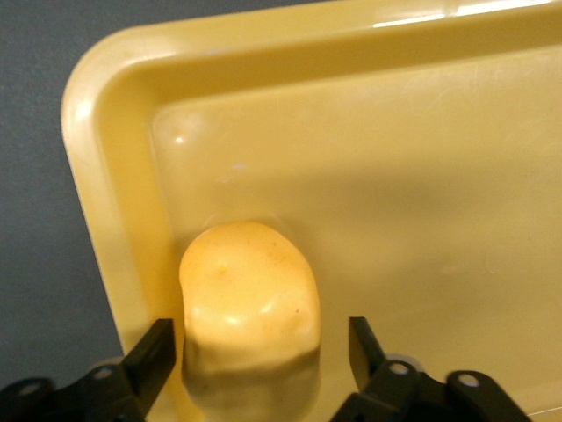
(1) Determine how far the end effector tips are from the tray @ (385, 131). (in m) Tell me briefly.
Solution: Around 0.119 m to the tray @ (385, 131).
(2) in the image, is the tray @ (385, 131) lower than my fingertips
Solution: No.
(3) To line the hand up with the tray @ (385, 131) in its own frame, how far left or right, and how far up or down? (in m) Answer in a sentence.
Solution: Shift 0.060 m to the right and 0.102 m up.
